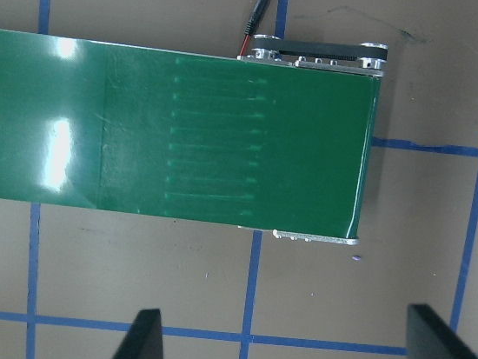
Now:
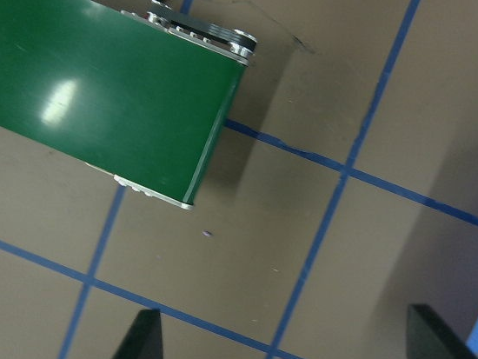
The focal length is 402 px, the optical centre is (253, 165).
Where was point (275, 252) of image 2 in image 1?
[430, 257]
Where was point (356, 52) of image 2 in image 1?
[469, 29]
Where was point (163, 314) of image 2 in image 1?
[331, 349]
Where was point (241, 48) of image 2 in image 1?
[374, 60]
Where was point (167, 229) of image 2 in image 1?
[314, 264]
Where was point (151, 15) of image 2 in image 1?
[258, 51]
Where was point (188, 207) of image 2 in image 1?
[353, 242]
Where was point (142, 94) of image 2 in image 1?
[280, 139]
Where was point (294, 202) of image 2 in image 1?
[438, 202]
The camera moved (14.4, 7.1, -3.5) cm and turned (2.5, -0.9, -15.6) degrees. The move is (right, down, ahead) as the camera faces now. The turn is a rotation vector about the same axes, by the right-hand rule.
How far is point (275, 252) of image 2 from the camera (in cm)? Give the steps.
Match in image 1: (430, 257)
Lens distortion: small
Without the rotation = (430, 257) rotated by (-2.5, 0.9, 15.6) degrees = (406, 322)
Disparity in x = 406 − 275 = 131 px
Pixels from centre = 406 − 253 = 153 px
Depth = (focal length × move right − pixels from centre × move ahead) / disparity = (402 × 14.4 − 153 × (-3.5)) / 131 = (5788.8 − (-535.5)) / 131 = 6324.3 / 131 = 48.3 cm
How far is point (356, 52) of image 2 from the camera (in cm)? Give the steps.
Match in image 1: (469, 29)
Lens distortion: small
Without the rotation = (469, 29) rotated by (-2.5, 0.9, 15.6) degrees = (501, 110)
Disparity in x = 501 − 356 = 145 px
Pixels from centre = 501 − 253 = 248 px
Depth = (focal length × move right − pixels from centre × move ahead) / disparity = (402 × 14.4 − 248 × (-3.5)) / 145 = (5788.8 − (-868)) / 145 = 6656.8 / 145 = 45.9 cm
